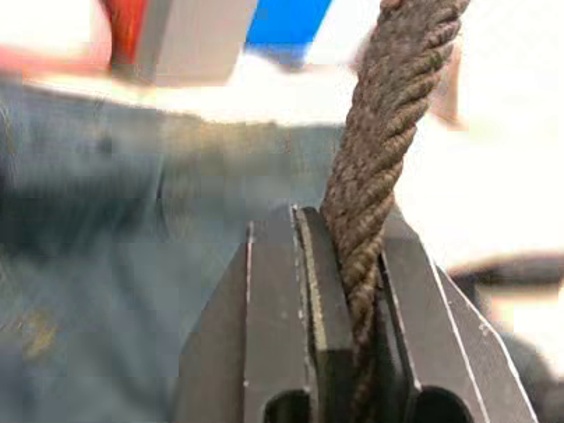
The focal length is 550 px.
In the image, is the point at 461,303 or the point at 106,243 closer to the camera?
the point at 461,303

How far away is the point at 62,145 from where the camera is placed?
232 mm

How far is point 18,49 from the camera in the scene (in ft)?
1.30

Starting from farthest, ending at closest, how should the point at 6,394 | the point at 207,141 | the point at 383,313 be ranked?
the point at 207,141 → the point at 6,394 → the point at 383,313

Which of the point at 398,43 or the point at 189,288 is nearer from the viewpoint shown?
the point at 398,43

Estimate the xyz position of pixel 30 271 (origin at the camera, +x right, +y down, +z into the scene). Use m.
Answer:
(-0.092, 0.022, 0.201)

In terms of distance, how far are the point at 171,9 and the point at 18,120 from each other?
0.754 ft

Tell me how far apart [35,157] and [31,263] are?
45mm

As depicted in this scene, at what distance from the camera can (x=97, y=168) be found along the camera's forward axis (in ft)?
0.76

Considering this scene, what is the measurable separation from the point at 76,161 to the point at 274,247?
0.18m

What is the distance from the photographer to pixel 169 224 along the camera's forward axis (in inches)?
9.60

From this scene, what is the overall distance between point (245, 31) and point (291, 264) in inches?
17.60

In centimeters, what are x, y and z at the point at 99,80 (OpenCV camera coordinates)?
(-15.2, -11.0, 46.0)

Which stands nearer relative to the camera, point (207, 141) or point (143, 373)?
point (143, 373)

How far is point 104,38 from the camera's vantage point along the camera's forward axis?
450 mm

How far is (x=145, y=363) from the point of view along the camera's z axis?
182 millimetres

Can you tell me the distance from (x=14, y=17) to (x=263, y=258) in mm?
399

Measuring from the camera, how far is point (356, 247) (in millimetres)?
69

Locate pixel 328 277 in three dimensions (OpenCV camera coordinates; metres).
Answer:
(0.006, 0.008, 0.069)

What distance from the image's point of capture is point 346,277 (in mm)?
68

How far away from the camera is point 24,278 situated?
197 millimetres

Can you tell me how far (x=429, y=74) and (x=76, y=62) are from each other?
42.4cm

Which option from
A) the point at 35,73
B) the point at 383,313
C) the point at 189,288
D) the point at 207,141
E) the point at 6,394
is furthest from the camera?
the point at 35,73
